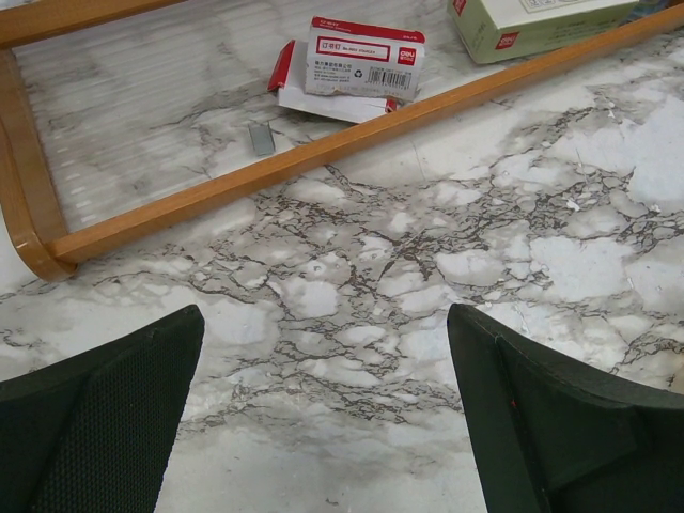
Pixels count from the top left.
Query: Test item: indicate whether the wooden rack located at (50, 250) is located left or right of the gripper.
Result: left
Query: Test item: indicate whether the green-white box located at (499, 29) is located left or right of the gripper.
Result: right
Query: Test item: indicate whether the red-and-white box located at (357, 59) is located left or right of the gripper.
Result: right
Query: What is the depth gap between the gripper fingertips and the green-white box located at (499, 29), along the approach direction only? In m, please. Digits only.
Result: 0.199
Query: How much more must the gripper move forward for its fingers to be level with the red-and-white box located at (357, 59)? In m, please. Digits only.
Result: 0.164
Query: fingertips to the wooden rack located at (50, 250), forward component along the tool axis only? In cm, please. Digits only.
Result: 5.1
